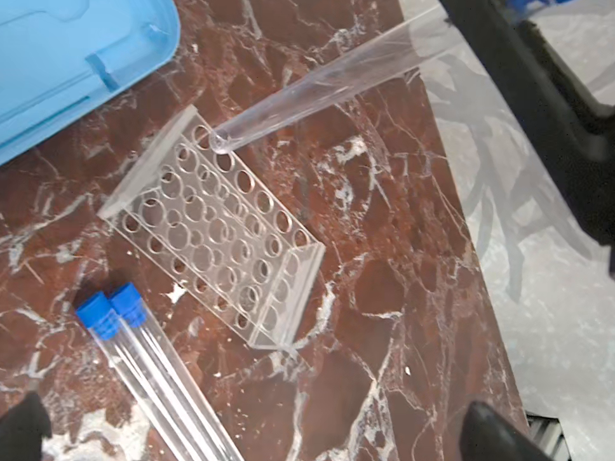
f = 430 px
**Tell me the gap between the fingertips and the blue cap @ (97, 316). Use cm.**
14.7 cm.

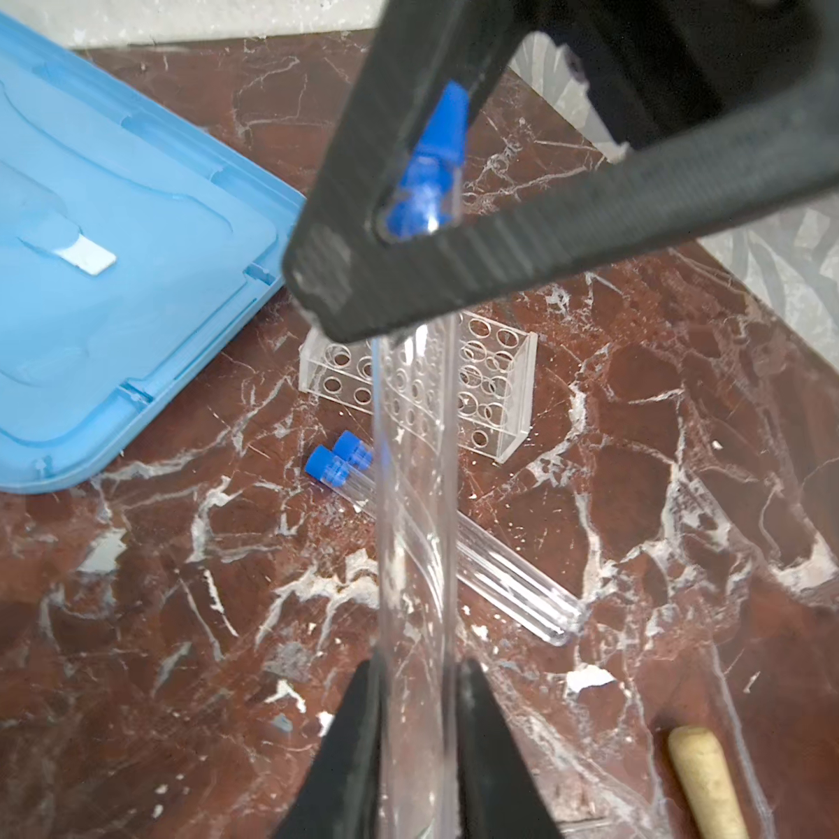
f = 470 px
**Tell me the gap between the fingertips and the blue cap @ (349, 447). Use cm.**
17.3 cm.

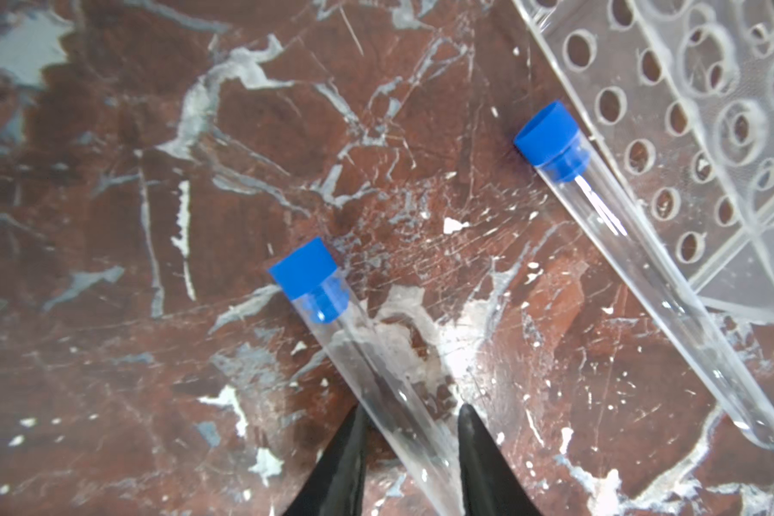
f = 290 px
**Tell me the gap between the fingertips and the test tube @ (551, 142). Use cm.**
9.2 cm.

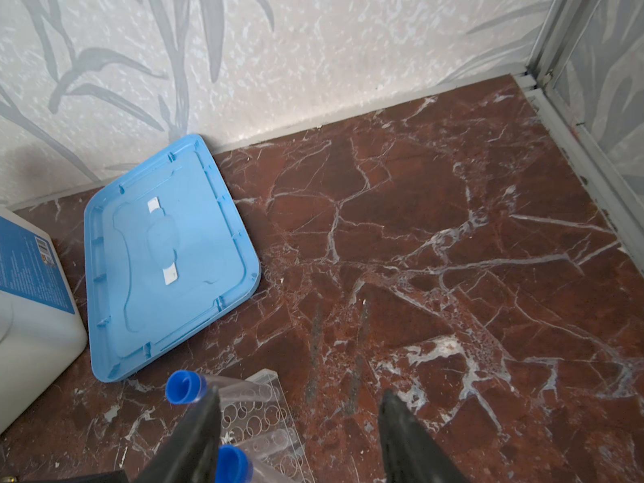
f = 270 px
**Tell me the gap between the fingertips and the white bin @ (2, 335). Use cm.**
36.0 cm.

